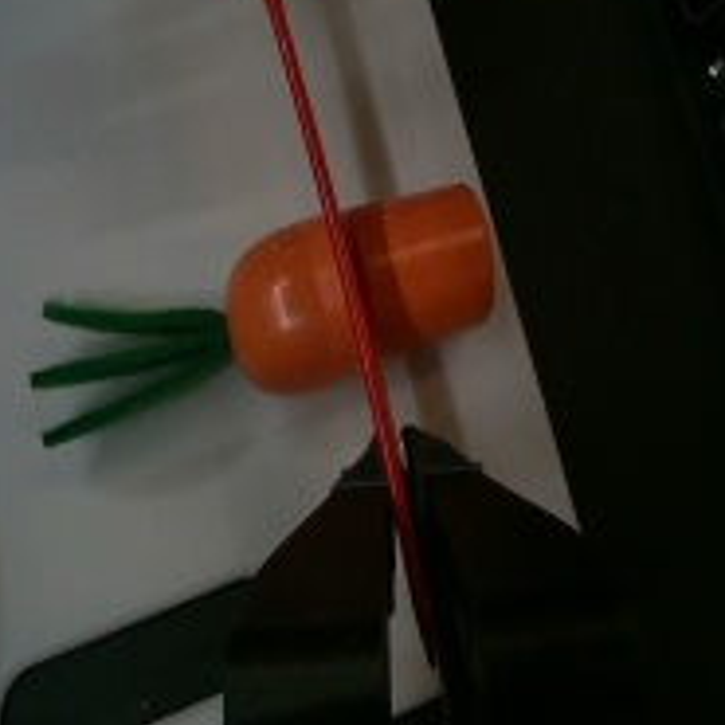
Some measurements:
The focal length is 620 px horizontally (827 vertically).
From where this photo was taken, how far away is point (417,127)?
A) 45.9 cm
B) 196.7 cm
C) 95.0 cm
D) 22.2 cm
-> D
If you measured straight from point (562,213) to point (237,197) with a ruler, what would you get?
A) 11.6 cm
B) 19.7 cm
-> A
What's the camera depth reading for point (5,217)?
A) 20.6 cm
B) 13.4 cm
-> A
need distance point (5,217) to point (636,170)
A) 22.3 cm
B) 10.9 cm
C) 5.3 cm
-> A
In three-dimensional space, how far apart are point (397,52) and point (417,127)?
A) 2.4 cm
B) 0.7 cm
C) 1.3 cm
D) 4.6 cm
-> A
